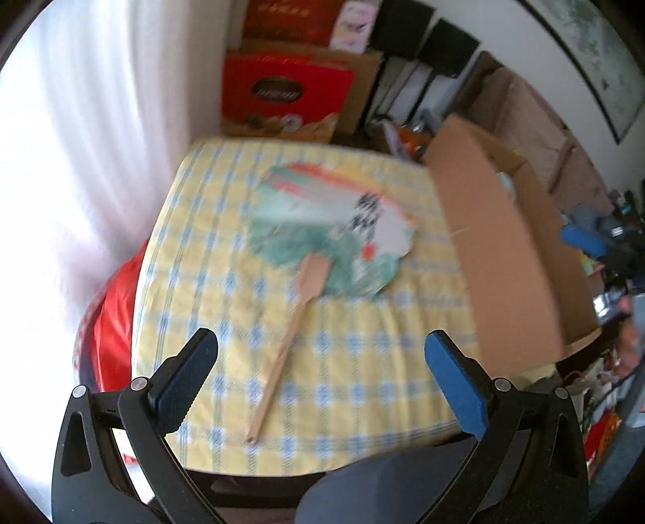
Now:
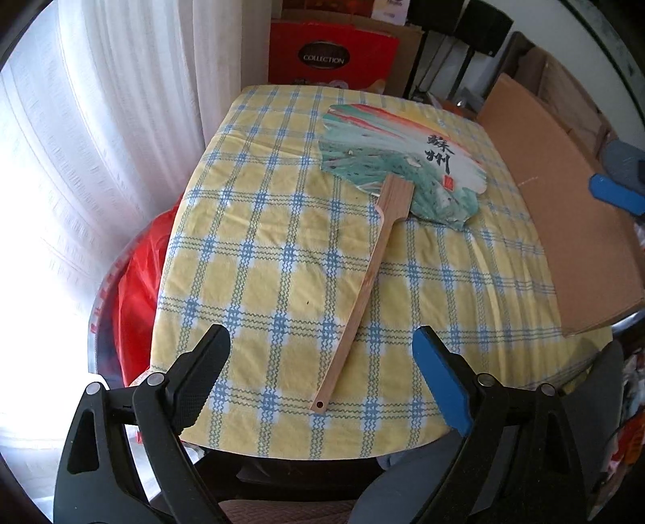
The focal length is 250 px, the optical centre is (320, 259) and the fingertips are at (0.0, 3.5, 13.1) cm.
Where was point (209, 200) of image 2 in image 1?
[161, 278]
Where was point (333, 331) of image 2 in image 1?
[258, 388]
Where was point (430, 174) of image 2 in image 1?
[349, 246]
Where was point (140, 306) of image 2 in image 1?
[114, 349]
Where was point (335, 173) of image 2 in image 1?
[262, 253]
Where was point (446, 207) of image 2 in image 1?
[361, 279]
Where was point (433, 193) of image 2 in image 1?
[350, 266]
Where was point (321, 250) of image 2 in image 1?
[248, 326]
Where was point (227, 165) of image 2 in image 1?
[174, 242]
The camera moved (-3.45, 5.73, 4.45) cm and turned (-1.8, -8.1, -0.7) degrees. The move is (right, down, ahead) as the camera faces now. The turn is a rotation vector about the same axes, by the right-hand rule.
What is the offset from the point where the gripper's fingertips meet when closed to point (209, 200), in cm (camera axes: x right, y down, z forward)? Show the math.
Match in image 1: (161, 278)
Lens distortion: too large to triangulate
Depth ≈ 18.1 cm
Right of the camera ≈ -8.9 cm
Down from the camera ≈ -4.7 cm
From the fingertips = (right, down, depth) - fingertips = (-8.9, -4.7, 18.1) - (0.0, 3.5, 13.1) = (-8.9, -8.2, 5.0) cm
Between the fingers? no
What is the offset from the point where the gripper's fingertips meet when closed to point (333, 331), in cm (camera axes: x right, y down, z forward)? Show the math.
Match in image 1: (258, 388)
Lens distortion: too large to triangulate
Depth ≈ 14.6 cm
Right of the camera = (x - centre x) * depth / focal length = (333 - 320) * 14.6 / 250 = 0.8 cm
Down from the camera = (y - centre y) * depth / focal length = (331 - 259) * 14.6 / 250 = 4.2 cm
From the fingertips = (right, down, depth) - fingertips = (0.8, 4.2, 14.6) - (0.0, 3.5, 13.1) = (0.8, 0.7, 1.5) cm
Between the fingers? maybe
